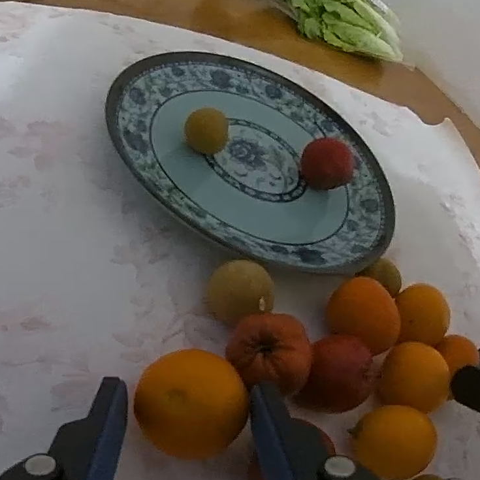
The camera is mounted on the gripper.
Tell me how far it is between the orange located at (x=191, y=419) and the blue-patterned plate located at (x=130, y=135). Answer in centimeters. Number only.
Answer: 14.0
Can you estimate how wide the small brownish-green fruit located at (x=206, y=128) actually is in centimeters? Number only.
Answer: 2.2
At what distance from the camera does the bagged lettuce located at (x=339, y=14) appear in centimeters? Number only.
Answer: 38.7
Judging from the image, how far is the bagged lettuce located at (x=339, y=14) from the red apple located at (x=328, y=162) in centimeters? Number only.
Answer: 34.7
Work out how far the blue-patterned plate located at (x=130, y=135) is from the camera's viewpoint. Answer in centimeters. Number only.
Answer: 18.7
